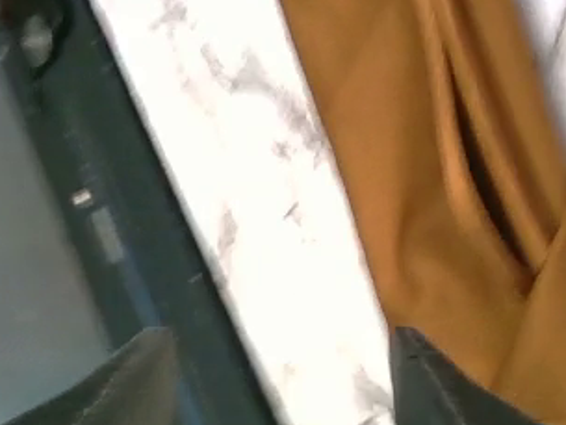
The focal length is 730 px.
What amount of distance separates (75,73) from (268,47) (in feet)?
0.599

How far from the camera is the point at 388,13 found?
0.233 meters

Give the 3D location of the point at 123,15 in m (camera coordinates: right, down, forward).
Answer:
(-0.084, -0.104, 0.393)

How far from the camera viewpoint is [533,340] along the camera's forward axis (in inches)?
7.81

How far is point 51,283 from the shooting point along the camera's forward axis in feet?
1.746

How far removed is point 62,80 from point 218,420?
0.749ft

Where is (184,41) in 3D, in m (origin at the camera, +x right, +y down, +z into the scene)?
(-0.047, -0.081, 0.353)

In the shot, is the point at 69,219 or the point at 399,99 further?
the point at 69,219

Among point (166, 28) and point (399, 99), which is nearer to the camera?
point (399, 99)

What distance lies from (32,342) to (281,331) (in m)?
0.328

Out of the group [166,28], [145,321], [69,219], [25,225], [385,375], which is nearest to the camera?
[385,375]

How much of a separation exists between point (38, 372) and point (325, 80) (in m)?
0.430

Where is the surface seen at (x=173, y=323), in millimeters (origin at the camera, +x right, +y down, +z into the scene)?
(-61, 63, 409)

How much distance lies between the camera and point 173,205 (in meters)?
0.390

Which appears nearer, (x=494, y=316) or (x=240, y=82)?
(x=494, y=316)

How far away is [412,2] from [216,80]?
0.134 meters

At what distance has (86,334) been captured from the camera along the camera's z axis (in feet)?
1.642

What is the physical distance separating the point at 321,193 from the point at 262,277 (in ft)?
0.200

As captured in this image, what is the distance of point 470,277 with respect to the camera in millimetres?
220

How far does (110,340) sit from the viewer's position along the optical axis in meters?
0.467

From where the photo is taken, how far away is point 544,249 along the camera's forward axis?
198 mm

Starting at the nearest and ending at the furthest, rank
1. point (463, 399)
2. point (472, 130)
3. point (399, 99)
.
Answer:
point (463, 399) → point (472, 130) → point (399, 99)

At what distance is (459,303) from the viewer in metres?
0.224
